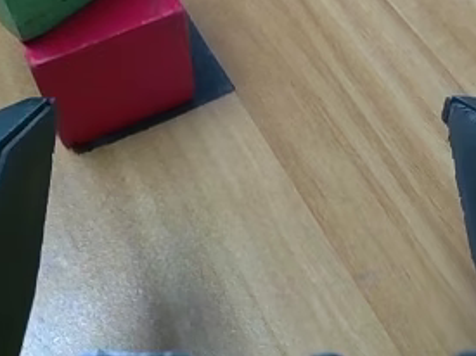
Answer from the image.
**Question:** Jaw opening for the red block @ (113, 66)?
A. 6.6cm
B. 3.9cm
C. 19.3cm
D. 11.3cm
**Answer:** B.

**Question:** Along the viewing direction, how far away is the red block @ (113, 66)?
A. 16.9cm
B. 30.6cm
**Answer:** A.

